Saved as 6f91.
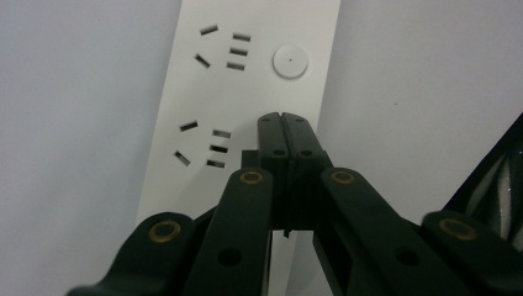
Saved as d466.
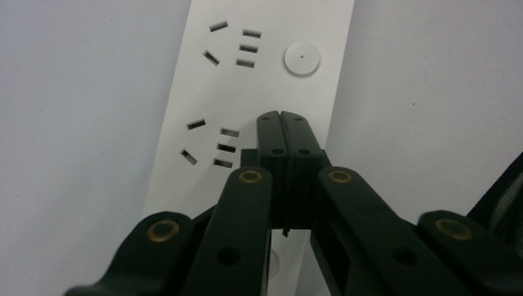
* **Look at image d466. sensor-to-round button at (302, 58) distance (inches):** 4
